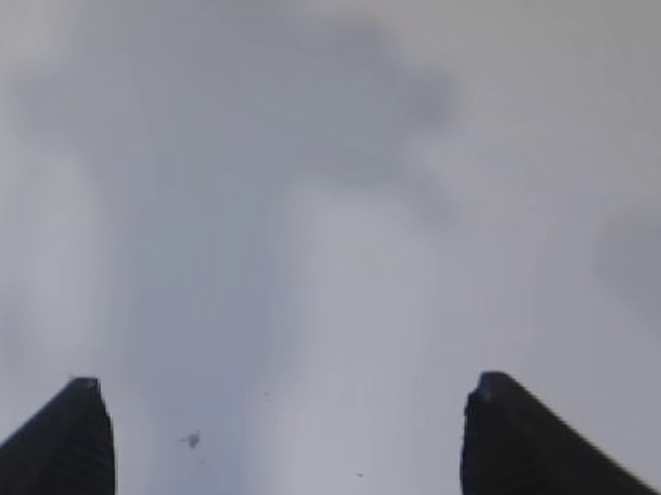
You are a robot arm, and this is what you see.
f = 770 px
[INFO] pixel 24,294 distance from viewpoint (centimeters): 29
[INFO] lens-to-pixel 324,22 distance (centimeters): 30
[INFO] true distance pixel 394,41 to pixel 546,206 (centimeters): 9
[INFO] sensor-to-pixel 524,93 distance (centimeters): 30
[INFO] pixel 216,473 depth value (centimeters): 30
